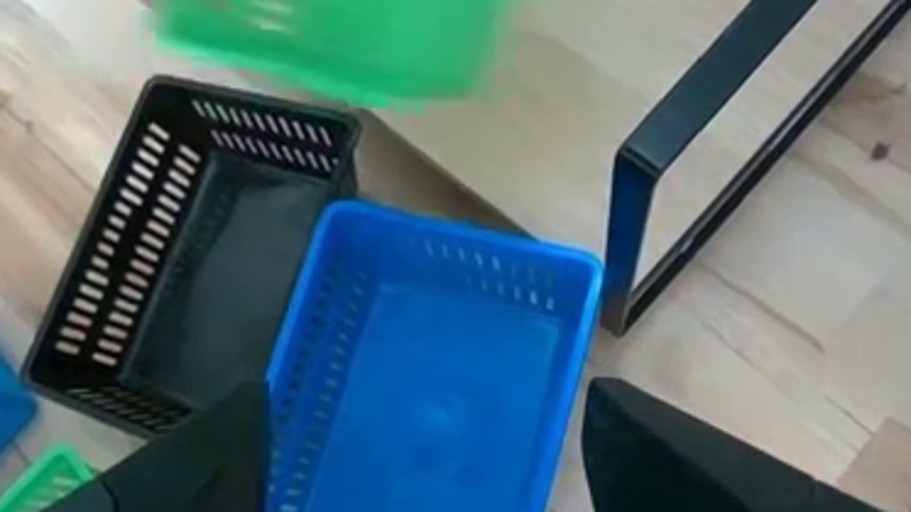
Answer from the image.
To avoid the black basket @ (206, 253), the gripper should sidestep right.
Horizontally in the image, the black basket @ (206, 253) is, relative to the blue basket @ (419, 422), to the left.
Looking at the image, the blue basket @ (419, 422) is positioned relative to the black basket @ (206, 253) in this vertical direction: down.
